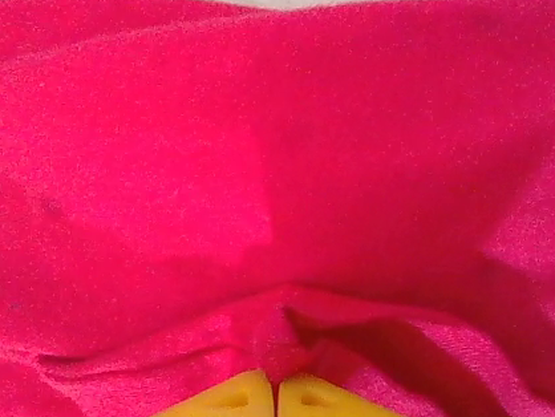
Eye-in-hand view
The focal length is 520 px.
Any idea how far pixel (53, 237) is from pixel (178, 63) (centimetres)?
5.7 cm
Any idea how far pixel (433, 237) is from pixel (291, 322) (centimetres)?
3.4 cm
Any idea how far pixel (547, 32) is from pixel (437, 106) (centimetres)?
2.1 cm
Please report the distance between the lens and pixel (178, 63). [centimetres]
11.0 cm
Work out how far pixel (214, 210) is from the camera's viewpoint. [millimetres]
115 mm
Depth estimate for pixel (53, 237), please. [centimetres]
13.2 cm
